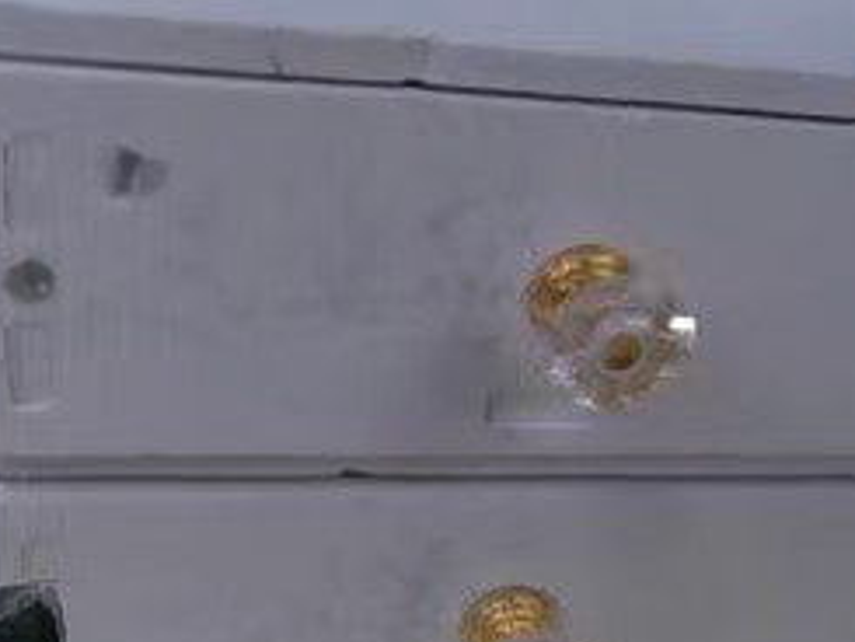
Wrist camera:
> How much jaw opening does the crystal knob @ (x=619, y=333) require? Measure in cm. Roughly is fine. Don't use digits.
two centimetres
